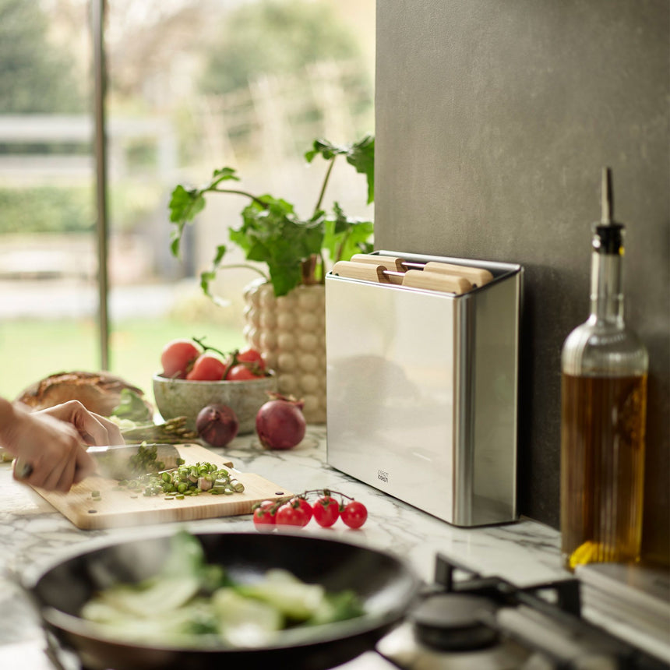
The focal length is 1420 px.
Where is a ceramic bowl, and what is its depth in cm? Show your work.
Position in the image: (211, 394)
Edge pixels: (153, 396), (269, 399)
Apparent span = sqrt((269 - 153)**2 + (399 - 396)**2) = 116 px
True span ~ 14.7 cm
Depth = focal length * true span / apparent span = 1420 * 14.7 / 116 = 179.9 cm
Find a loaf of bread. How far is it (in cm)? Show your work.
Position in the image: (79, 390)
Edge pixels: (16, 398), (142, 392)
Apparent span = sqrt((142 - 16)**2 + (398 - 392)**2) = 126 px
True span ~ 16.2 cm
Depth = focal length * true span / apparent span = 1420 * 16.2 / 126 = 182.6 cm
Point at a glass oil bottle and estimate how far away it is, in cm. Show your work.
Position in the image: (604, 414)
Edge pixels: (601, 560), (607, 171)
Apparent span = sqrt((607 - 601)**2 + (560 - 171)**2) = 389 px
True span ~ 33.6 cm
Depth = focal length * true span / apparent span = 1420 * 33.6 / 389 = 122.7 cm
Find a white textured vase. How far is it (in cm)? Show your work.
Position in the image: (290, 340)
Edge pixels: (262, 280), (322, 421)
Apparent span = sqrt((322 - 262)**2 + (421 - 280)**2) = 153 px
True span ~ 20.6 cm
Depth = focal length * true span / apparent span = 1420 * 20.6 / 153 = 191.2 cm
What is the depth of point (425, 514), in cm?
142.5
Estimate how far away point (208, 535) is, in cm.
119.0
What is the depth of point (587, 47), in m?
1.30
